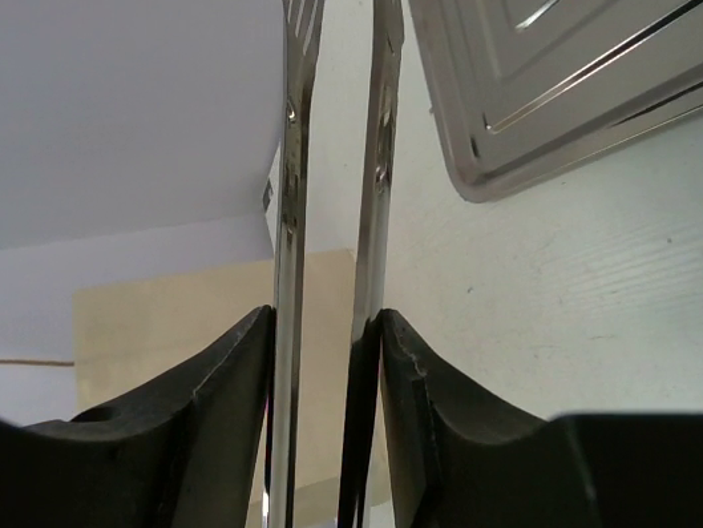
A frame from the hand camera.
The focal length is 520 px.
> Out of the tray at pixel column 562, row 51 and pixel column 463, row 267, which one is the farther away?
Pixel column 463, row 267
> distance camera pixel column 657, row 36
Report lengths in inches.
8.5 in
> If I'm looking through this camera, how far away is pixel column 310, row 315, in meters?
0.549 m
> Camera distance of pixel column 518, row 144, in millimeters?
307 mm
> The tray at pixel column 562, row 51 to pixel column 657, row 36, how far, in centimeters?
5.5 cm
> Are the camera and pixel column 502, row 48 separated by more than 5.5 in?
Yes
